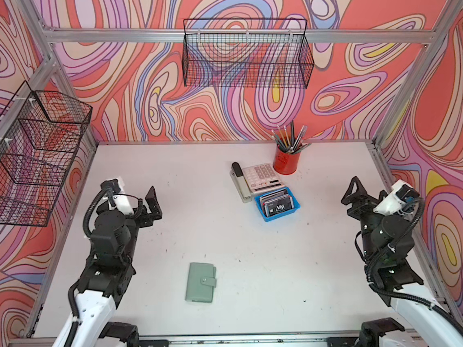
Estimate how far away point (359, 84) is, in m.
1.091
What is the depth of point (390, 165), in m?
1.225
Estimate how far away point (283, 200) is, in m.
1.002
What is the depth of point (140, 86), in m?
1.083
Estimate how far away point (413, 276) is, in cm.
59.6
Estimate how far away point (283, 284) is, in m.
0.861
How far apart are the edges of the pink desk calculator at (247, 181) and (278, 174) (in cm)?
12.3
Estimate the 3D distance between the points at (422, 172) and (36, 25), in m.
1.309
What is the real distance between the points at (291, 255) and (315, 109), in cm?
59.1
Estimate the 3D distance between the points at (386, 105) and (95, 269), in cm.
115.2
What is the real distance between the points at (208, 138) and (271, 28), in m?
0.509
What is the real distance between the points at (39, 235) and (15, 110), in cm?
37.7
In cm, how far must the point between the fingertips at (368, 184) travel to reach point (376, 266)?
24.0
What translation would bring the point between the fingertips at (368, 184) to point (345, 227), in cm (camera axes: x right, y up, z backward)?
2.8, -15.2, -21.8
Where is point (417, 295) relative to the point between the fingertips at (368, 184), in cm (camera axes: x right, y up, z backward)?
-2.6, -19.1, 23.6
